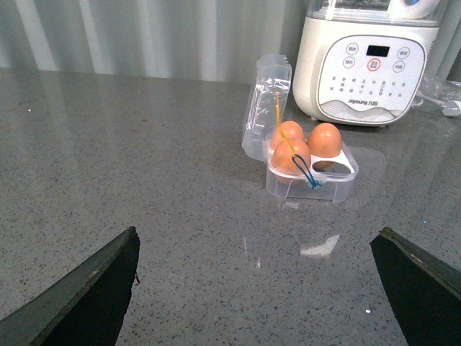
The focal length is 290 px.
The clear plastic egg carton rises 3.6 cm from the table.
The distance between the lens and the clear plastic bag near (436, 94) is 61.8 cm.
